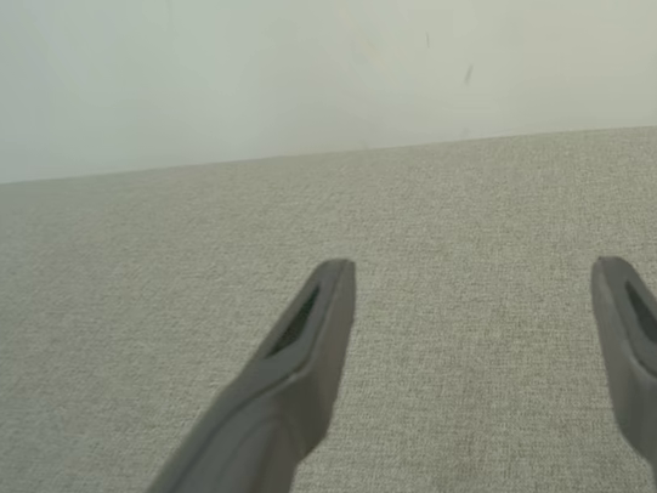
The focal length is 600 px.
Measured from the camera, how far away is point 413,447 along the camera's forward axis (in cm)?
20.4

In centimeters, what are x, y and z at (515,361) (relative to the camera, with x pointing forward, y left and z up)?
(21.6, -6.8, -4.3)

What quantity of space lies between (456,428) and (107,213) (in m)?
0.302

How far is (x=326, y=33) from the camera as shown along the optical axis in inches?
21.76

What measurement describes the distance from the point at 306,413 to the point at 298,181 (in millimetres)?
324

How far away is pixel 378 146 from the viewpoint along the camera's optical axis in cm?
60.1

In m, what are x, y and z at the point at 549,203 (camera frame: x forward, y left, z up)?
(0.297, -0.113, 0.022)

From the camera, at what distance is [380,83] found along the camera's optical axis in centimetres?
56.4

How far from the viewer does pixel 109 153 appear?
0.712 m

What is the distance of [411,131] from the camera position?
0.583 m

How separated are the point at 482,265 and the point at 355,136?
360mm

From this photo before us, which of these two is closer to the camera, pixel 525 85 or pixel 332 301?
pixel 332 301

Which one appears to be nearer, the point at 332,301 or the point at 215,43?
the point at 332,301

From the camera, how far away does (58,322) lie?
32.8 centimetres

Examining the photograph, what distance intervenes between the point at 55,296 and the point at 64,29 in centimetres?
38.8

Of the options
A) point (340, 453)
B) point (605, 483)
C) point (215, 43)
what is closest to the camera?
point (605, 483)

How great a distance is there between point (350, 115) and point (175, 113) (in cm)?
18.1

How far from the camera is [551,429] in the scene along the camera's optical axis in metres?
0.190

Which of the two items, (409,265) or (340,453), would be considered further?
(409,265)

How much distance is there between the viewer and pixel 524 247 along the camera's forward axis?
271 millimetres

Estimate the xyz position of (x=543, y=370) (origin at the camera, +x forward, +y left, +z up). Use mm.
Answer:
(209, -77, -46)

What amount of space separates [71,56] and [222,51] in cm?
16.0

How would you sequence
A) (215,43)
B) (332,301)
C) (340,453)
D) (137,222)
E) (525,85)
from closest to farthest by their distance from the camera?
(332,301) → (340,453) → (137,222) → (525,85) → (215,43)
